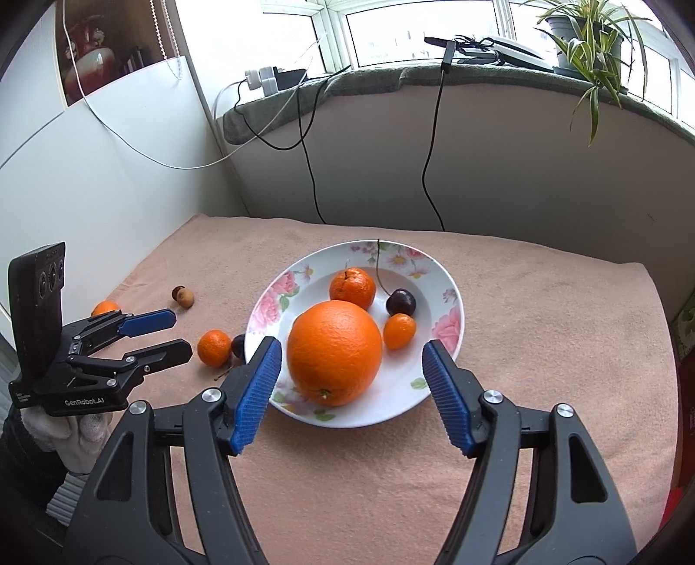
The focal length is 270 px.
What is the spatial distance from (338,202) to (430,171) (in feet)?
0.63

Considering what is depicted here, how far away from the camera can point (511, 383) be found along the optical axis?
0.16 metres

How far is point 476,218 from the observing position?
0.40 metres

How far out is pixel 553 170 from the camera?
28.5cm

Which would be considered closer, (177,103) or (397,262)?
(397,262)

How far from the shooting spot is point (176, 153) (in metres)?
0.46

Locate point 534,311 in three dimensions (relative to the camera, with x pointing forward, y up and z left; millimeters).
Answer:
(196, -33, -165)

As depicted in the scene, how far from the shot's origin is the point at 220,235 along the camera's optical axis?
0.43 m

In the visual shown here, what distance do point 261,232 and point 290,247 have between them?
0.247 ft

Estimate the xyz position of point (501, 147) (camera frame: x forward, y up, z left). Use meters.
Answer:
(0.306, 0.182, -0.216)

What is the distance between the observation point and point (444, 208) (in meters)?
0.41

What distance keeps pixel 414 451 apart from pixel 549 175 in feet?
1.29

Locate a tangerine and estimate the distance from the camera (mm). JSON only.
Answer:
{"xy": [352, 287], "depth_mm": 221}

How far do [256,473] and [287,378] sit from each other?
0.269 ft

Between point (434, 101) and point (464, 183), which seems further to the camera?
point (464, 183)

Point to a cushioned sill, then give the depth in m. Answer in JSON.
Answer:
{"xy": [391, 82], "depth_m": 0.313}

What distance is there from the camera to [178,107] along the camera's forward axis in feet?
1.37

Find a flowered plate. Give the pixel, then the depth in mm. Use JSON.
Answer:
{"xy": [451, 304], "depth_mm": 193}

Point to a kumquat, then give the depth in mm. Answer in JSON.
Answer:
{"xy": [399, 331], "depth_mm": 193}

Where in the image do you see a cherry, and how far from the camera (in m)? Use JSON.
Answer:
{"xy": [400, 302], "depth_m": 0.214}

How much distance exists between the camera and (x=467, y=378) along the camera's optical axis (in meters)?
0.08

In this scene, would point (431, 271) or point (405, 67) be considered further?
point (405, 67)
